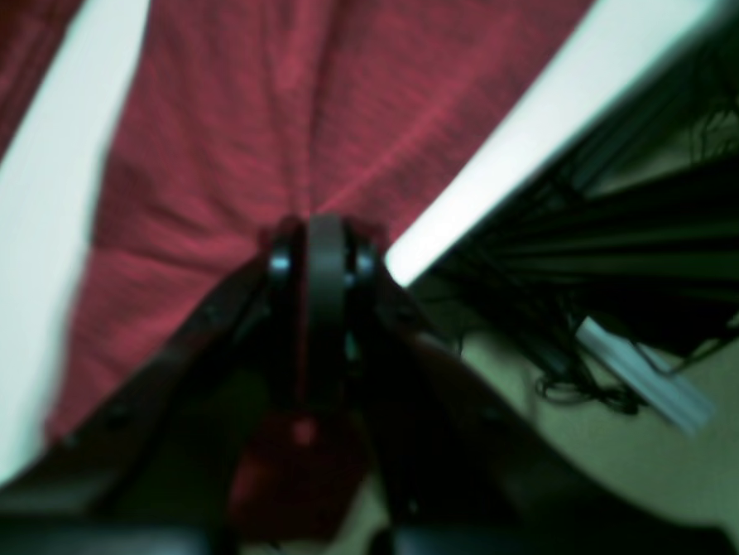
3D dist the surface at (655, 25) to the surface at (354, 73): 0.073m.
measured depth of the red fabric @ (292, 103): 0.124m.
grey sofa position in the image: Can't see any grey sofa.
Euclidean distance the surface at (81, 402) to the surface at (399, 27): 0.149m.
